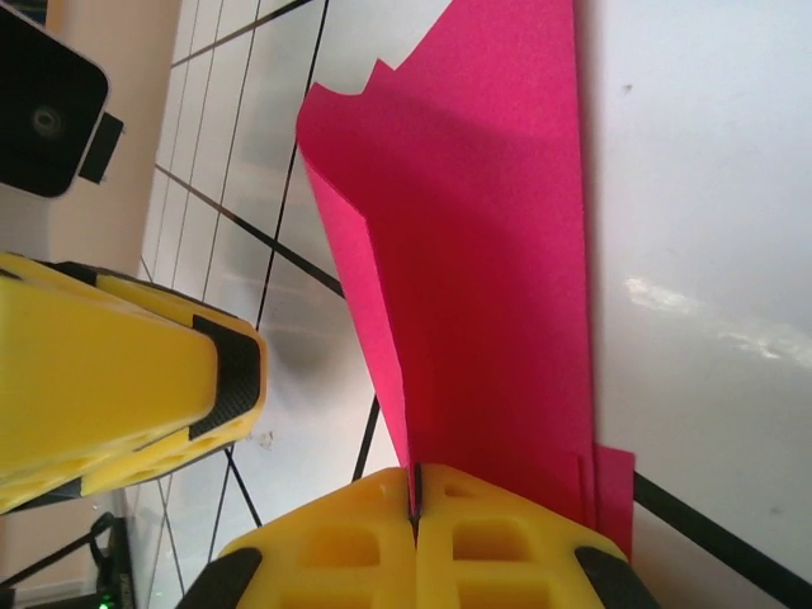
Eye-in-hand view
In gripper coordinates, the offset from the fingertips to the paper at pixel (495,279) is 15 mm right, 35 mm up and 20 mm forward.
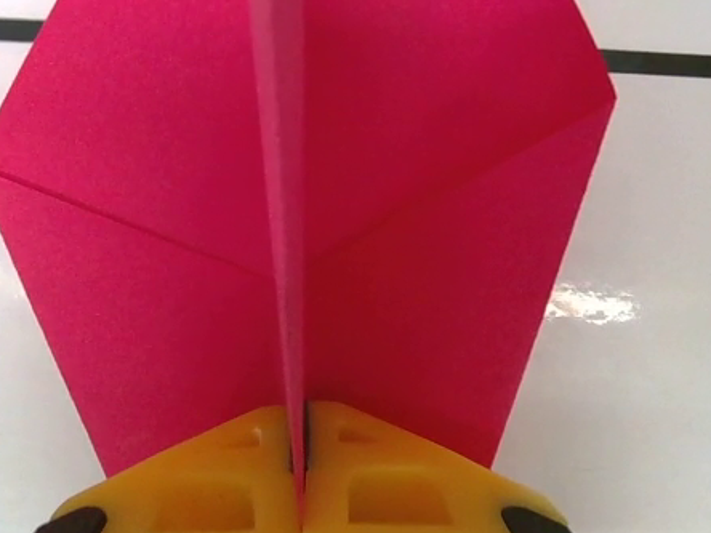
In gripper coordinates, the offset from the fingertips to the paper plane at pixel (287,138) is 2 mm left, 36 mm up and 31 mm forward.
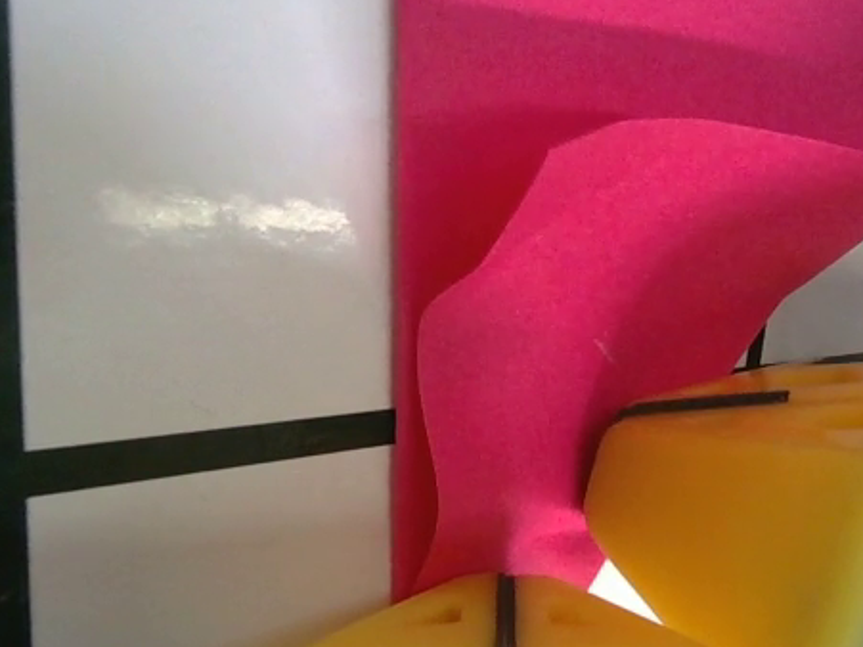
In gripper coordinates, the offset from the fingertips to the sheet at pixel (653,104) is 18 mm right, 56 mm up and 29 mm forward.
